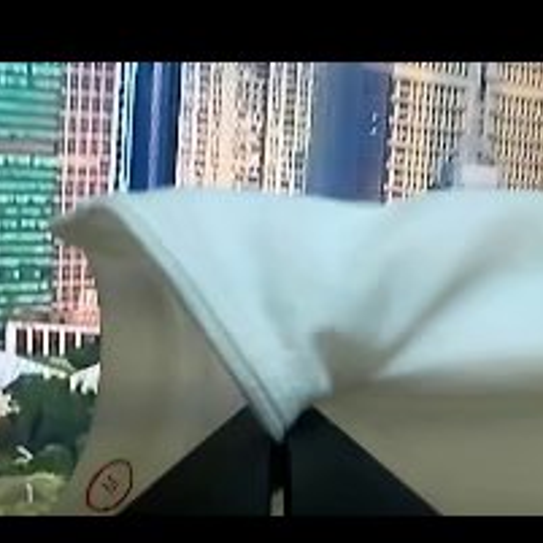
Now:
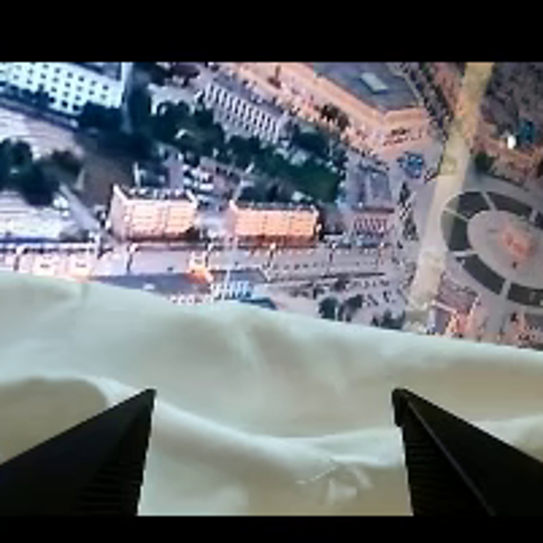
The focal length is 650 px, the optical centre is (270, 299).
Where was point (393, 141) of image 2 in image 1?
out of view
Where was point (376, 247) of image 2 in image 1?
out of view
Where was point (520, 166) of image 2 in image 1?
out of view
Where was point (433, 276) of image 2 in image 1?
out of view
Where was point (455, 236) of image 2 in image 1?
out of view
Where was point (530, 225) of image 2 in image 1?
out of view
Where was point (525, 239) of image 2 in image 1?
out of view
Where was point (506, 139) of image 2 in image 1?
out of view
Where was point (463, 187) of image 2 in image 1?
out of view
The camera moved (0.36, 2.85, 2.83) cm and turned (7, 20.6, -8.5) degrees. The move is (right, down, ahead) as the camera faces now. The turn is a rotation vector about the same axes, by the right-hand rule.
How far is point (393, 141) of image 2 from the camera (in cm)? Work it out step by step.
Same point in image 1: out of view, so can't triangulate
Depth: about 33.7 cm
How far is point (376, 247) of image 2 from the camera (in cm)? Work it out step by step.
Same point in image 1: out of view, so can't triangulate
Depth: about 34.0 cm
